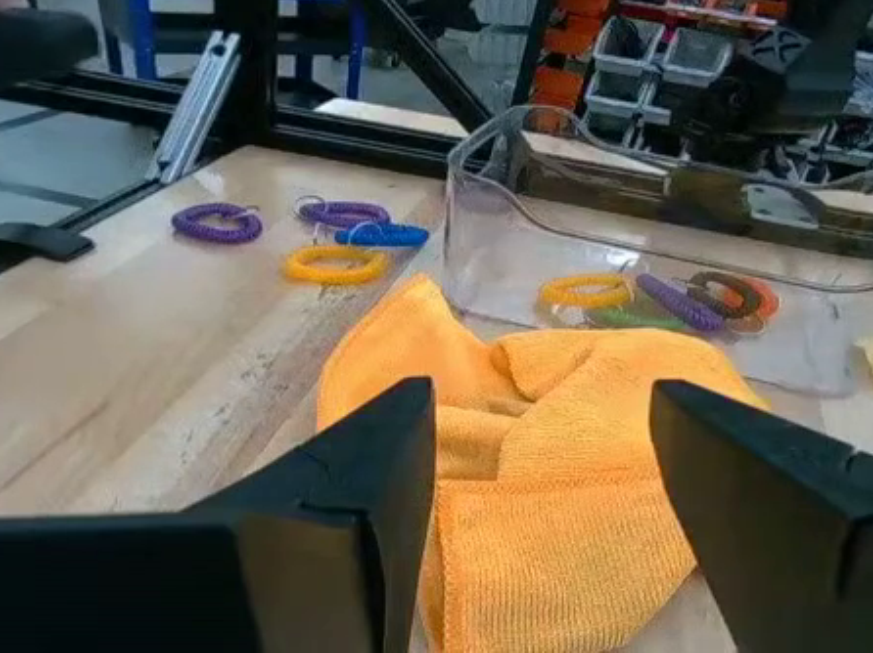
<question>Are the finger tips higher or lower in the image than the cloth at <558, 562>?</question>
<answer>higher</answer>
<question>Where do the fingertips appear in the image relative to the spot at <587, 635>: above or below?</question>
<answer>above</answer>
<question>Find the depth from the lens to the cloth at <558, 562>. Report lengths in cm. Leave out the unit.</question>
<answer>23.1</answer>
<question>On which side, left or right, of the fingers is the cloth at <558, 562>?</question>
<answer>right</answer>
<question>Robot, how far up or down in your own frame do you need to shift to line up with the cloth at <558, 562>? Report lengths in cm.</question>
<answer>down 11.5</answer>
